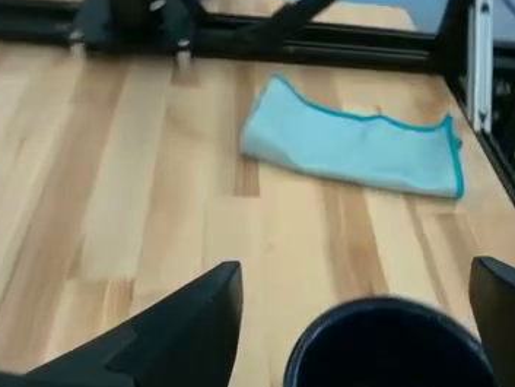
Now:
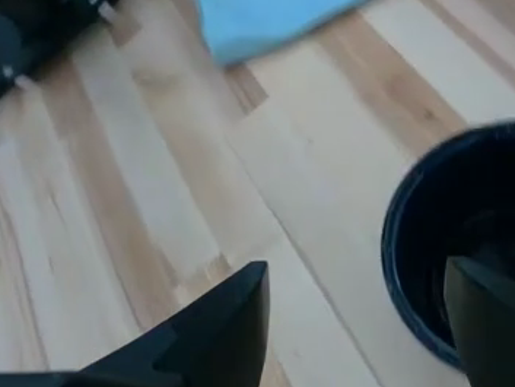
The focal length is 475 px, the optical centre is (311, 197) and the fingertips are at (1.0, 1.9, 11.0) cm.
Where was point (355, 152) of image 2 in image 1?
[297, 278]
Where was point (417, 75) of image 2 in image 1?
[378, 258]
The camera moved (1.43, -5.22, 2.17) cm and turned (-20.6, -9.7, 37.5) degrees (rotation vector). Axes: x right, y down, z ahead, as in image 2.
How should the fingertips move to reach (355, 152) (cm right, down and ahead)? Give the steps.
Same point in image 1: (297, 278)
Lens distortion: small
Without the rotation = (297, 278) rotated by (20.6, 9.7, -37.5) degrees = (371, 82)
Disparity in y = 82 - 152 = -70 px
Pixels from centre = 82 - 197 = -115 px
Depth = (focal length * move down - pixels from centre * move ahead) / disparity = (475 * (-5.22) - (-115) * 2.17) / (-70) = (-2479.5 - (-249.55)) / (-70) = -2229.95 / (-70) = 31.9 cm
Right of the camera = (x - centre x) * depth / focal length = (355 - 311) * 31.9 / 475 = 3.0 cm
Down from the camera = (y - centre y) * depth / focal length = (152 - 197) * 31.9 / 475 = -3.0 cm
Offset = (right, down, depth) - fingertips = (3.0, -3.0, 31.9) - (1.0, 1.9, 11.0) = (2.0, -4.9, 20.9) cm
Between the fingers? no
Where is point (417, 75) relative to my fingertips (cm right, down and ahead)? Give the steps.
Same point in image 1: (378, 258)
Lens distortion: small
Without the rotation = (378, 258) rotated by (20.6, 9.7, -37.5) degrees = (430, 10)
Disparity in y = 10 - 75 = -65 px
Pixels from centre = 10 - 197 = -187 px
Depth = (focal length * move down - pixels from centre * move ahead) / disparity = (475 * (-5.22) - (-187) * 2.17) / (-65) = (-2479.5 - (-405.79)) / (-65) = -2073.71 / (-65) = 31.9 cm
Right of the camera = (x - centre x) * depth / focal length = (417 - 311) * 31.9 / 475 = 7.1 cm
Down from the camera = (y - centre y) * depth / focal length = (75 - 197) * 31.9 / 475 = -8.2 cm
Offset = (right, down, depth) - fingertips = (7.1, -8.2, 31.9) - (1.0, 1.9, 11.0) = (6.1, -10.1, 20.9) cm
Between the fingers? no
